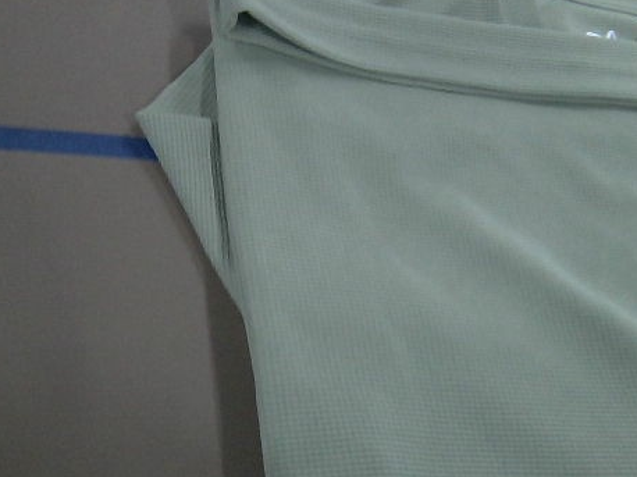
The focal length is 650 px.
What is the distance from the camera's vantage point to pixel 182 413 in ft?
0.721

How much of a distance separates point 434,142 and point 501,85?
47 mm

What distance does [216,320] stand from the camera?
0.236 meters

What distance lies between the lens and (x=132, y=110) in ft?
0.847

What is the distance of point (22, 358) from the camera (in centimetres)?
21.1

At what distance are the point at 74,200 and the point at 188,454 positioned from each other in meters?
0.101

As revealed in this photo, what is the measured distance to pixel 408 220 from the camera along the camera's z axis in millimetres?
274

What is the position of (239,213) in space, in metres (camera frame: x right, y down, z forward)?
(-0.030, -0.010, 0.247)

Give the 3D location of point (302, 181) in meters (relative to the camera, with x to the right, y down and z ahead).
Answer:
(-0.006, -0.023, 0.258)

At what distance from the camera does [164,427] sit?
0.216 metres

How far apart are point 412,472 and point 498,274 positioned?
9.4cm

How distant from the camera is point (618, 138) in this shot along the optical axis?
1.073 ft

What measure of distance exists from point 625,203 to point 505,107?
0.075 meters

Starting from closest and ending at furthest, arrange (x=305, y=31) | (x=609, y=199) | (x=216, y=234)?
(x=216, y=234)
(x=305, y=31)
(x=609, y=199)

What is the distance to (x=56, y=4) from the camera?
0.870 feet

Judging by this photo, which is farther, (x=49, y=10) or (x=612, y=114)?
(x=612, y=114)

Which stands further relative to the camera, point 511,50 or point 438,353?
point 511,50

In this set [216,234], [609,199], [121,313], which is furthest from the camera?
[609,199]

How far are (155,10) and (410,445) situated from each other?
207 millimetres

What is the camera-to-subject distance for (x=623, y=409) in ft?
0.892

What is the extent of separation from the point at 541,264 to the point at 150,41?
19.4cm

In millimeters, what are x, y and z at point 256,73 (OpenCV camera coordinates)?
(-26, -69, 273)

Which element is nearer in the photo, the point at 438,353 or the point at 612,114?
the point at 438,353
